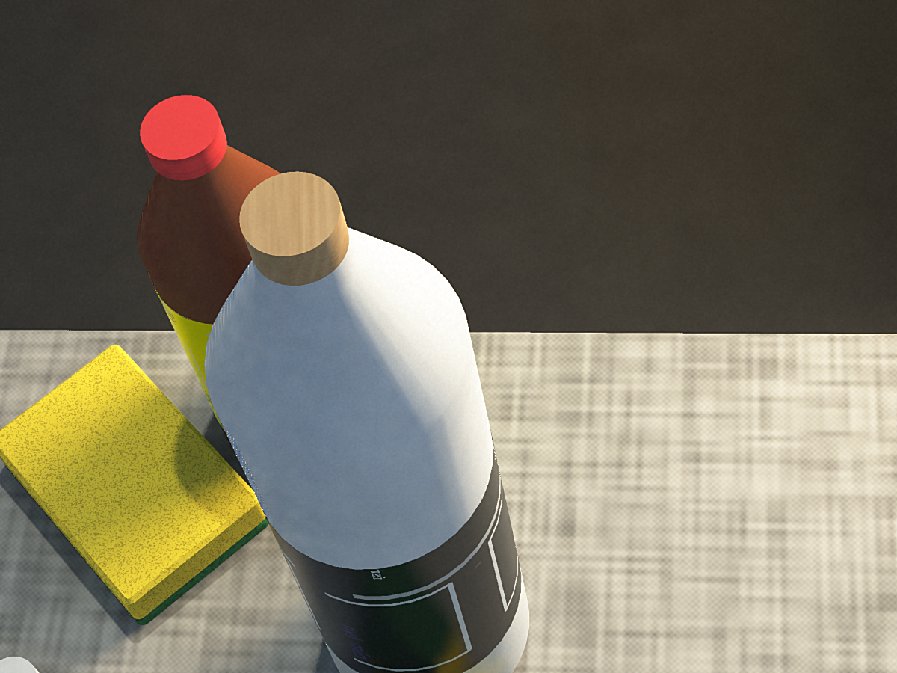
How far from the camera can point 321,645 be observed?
2.661ft

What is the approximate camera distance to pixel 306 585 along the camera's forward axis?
0.699 metres

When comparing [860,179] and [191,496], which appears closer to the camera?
[191,496]

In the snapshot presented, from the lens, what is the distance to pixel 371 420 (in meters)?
0.583

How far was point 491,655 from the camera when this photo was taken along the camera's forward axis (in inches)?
29.93

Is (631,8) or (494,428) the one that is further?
(631,8)

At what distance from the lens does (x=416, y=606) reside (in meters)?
0.688

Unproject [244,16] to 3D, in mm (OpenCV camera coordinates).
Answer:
(-225, -353, 2060)

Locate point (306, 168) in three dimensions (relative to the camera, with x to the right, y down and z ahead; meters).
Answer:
(-0.148, -0.174, 1.940)

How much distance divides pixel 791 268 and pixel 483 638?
3.697 feet

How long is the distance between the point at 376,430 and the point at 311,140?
4.590ft

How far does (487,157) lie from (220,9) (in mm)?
374

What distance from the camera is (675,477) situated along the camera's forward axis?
0.832m

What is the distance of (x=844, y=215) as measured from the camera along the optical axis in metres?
1.830

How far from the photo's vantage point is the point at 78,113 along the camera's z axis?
2017mm

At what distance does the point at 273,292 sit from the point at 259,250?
22 millimetres

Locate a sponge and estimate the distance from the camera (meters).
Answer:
[131,483], 0.834 meters

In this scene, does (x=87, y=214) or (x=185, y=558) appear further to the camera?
(x=87, y=214)
